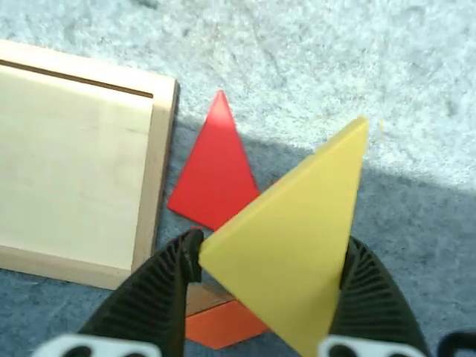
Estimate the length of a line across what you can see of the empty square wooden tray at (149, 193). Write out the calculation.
Real size ≈ 11.9 cm
Opposite edges: (55, 278), (91, 59)
Size in pixels = √((91 − 55)² + (278 − 59)²) = 222 px
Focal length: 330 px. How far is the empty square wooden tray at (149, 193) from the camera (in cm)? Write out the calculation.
Depth = focal length × real size / size in pixels = 330 × 11.9 / 222 = 17.7 cm
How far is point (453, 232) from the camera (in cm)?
18.8
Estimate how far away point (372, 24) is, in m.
0.165
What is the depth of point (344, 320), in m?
0.083
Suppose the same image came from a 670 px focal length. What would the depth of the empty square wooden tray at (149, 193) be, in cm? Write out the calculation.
Depth = focal length × real size / size in pixels = 670 × 11.9 / 222 = 35.9 cm
